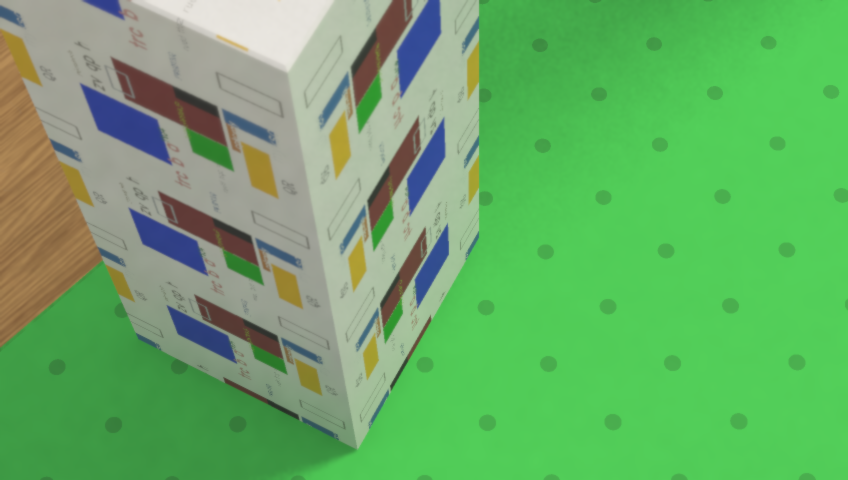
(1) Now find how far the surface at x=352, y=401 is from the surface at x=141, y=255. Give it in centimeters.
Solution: Roughly 7 cm in a straight line.
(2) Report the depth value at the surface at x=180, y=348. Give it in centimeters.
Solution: Looks like 52 cm.
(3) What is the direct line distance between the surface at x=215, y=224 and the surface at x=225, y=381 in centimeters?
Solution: About 12 cm, straight-line.
